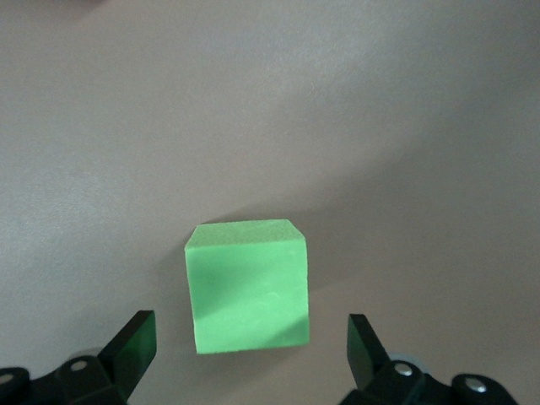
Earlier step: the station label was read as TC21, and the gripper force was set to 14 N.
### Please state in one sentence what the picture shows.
The picture shows a bright green block resting on a plain grey surface, with two black gripper fingers at the lower edge of the view.

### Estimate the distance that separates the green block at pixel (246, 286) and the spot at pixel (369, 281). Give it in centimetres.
approximately 11.1 centimeters

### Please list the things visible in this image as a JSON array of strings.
["green block", "black gripper fingers", "grey surface"]

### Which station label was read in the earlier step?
The station label was read as TC21.

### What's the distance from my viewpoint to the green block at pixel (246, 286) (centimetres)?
approximately 16.2 centimeters

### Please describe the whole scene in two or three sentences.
A bright green block sits on a smooth grey surface, with soft shadows falling around it. The two black fingers of a gripper extend into view from the lower left and lower right corners. The block is not held between the fingers.

